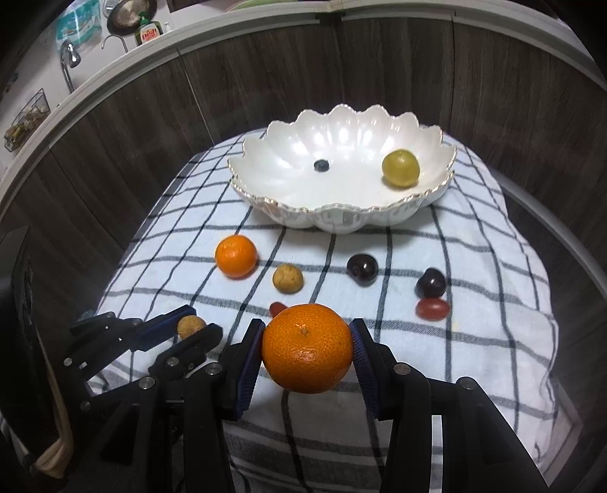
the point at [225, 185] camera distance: 0.35 m
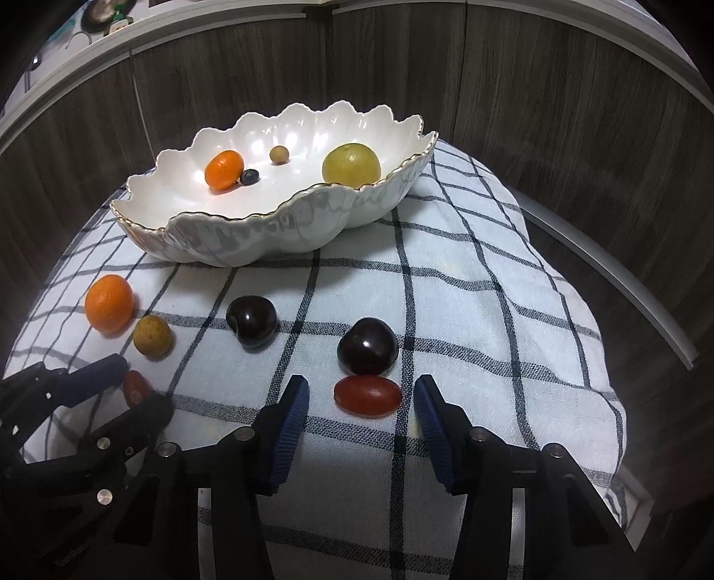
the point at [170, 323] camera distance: 0.15 m
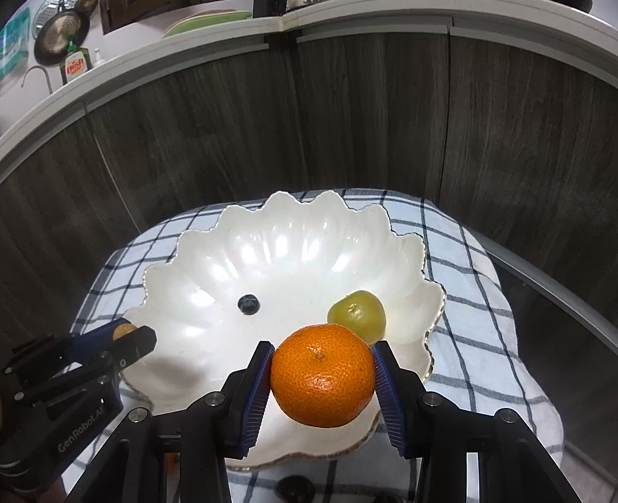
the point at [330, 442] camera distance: 0.13 m
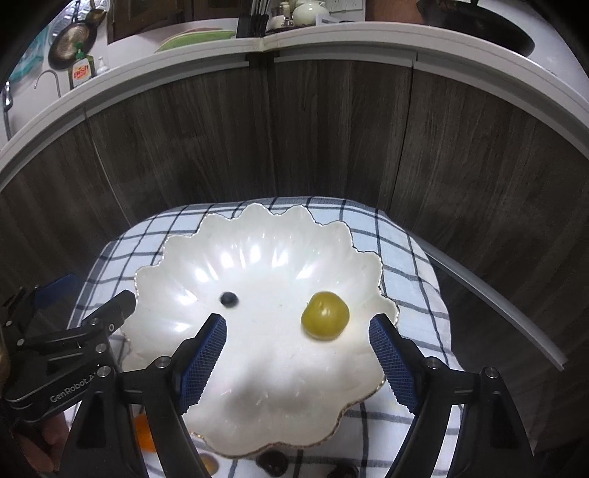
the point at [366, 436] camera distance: 0.15 m
